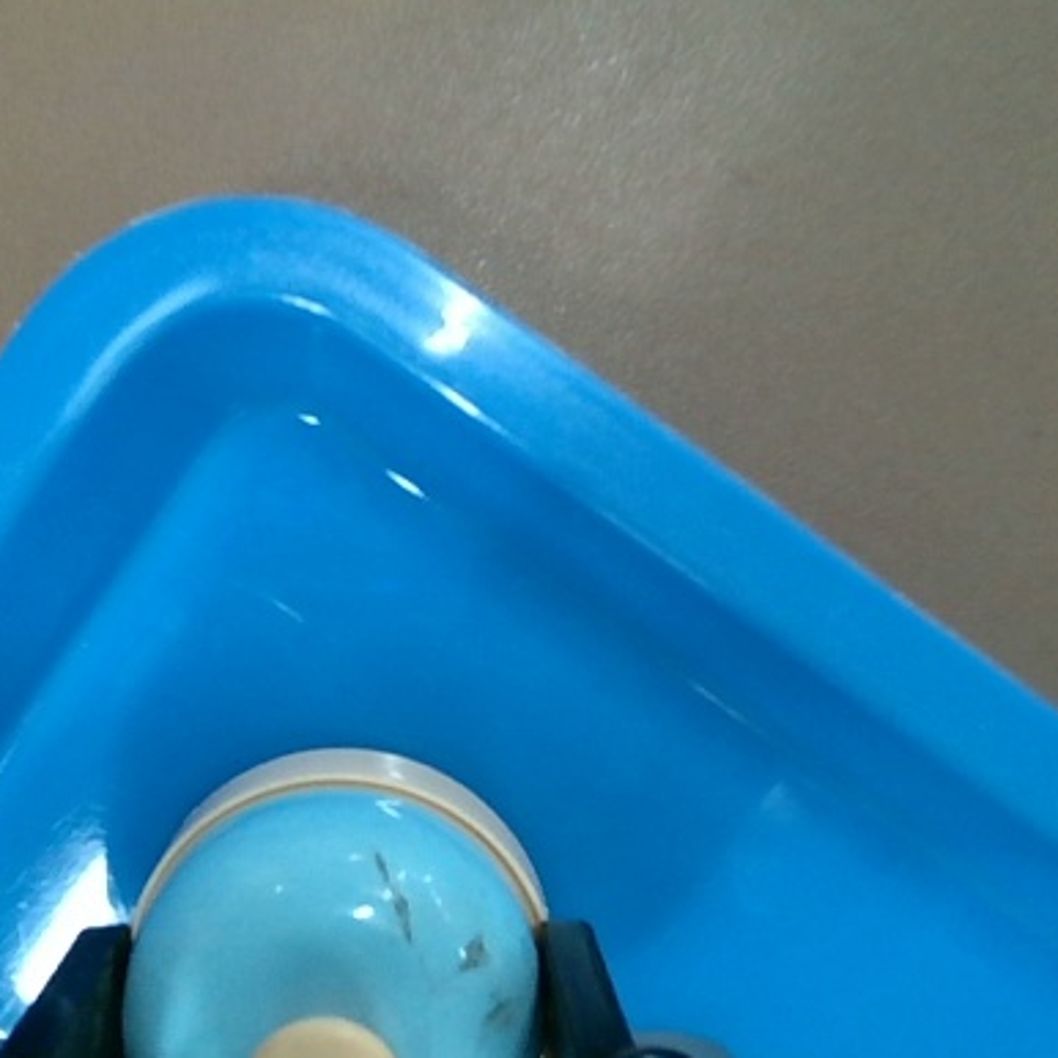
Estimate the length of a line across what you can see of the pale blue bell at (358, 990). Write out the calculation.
Physical size ~ 5.2 cm
Edge pixels: (127, 986), (541, 994)
Size in the image = sqrt((541 - 127)**2 + (994 - 986)**2) = 414 px
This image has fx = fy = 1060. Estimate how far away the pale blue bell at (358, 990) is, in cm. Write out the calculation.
Distance from the camera = focal length * physical size / size in the image = 1060 * 5.2 / 414 = 13.3 cm
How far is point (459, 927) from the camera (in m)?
0.128
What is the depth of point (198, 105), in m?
0.171
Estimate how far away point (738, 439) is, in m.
0.171
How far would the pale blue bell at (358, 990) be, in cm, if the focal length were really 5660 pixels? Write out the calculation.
Distance from the camera = focal length * physical size / size in the image = 5660 * 5.2 / 414 = 71.1 cm
